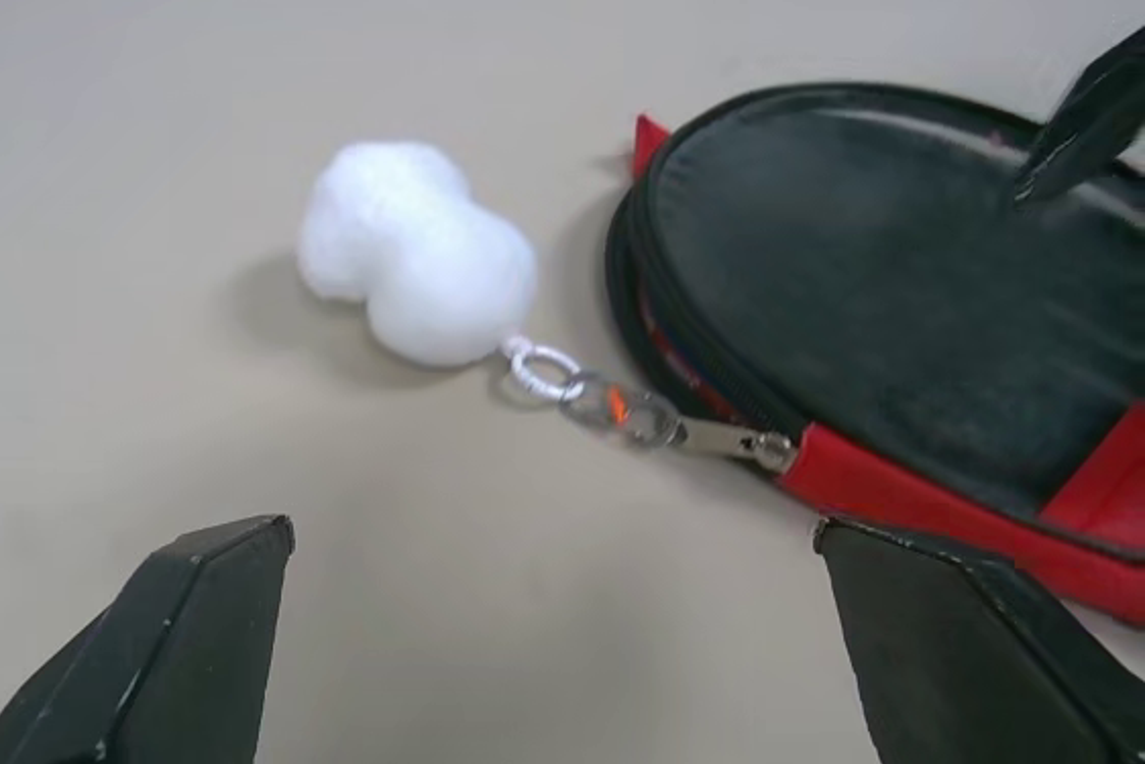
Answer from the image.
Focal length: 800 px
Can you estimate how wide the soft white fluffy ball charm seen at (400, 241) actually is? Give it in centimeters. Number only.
4
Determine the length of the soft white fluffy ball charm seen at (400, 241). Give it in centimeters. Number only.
6
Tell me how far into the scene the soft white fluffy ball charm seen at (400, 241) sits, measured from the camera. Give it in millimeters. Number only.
174
